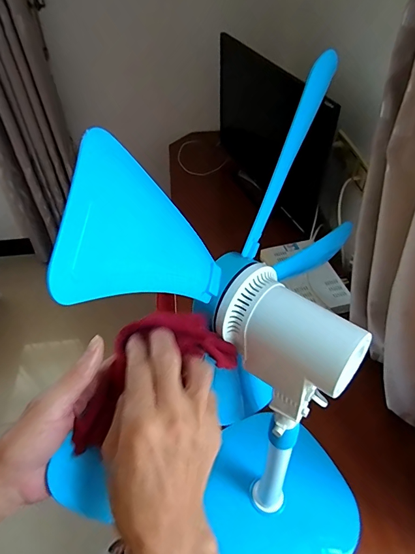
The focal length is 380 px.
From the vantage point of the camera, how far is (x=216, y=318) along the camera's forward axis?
1.187 feet

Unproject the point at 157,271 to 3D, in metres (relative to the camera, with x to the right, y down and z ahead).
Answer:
(-0.038, -0.004, 0.289)

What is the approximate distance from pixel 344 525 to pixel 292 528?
0.317 feet

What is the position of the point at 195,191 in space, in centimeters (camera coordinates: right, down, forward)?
(-5.0, -35.3, 156.4)

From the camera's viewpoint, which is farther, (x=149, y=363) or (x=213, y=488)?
(x=213, y=488)

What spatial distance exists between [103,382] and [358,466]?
668mm

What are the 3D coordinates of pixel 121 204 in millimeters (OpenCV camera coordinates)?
(-57, -49, 252)

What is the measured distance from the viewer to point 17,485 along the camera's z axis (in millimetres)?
302

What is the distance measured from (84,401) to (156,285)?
5.07 inches

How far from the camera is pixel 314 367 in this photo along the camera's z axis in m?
0.326

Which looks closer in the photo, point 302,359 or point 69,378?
point 69,378

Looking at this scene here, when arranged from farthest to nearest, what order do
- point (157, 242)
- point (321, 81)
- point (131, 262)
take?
point (321, 81) → point (157, 242) → point (131, 262)

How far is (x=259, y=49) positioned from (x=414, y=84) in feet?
2.665

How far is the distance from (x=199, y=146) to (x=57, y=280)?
1.484m

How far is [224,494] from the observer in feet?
2.444

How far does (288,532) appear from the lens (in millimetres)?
703

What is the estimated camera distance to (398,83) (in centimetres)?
63.0

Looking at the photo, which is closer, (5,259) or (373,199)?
(373,199)

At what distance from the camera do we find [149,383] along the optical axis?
0.295m

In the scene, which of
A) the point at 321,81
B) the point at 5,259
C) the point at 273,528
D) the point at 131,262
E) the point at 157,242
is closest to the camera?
the point at 131,262

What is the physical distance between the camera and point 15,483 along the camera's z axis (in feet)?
0.982

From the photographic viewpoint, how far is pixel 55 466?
31.1 cm

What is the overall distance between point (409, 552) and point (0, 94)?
1998 millimetres
